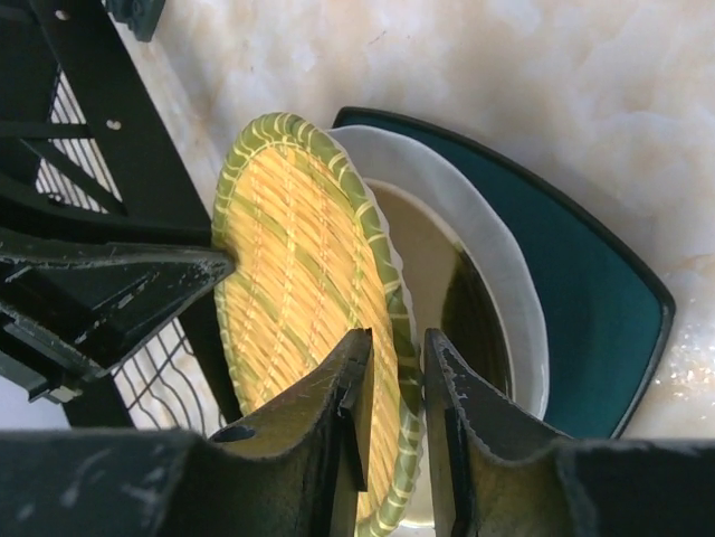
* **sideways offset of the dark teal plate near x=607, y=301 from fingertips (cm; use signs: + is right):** 8
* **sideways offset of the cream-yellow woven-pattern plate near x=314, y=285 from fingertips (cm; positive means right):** -4
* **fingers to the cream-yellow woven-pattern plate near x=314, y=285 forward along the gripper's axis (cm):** 5
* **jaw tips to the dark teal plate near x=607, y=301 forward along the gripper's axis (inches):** 1
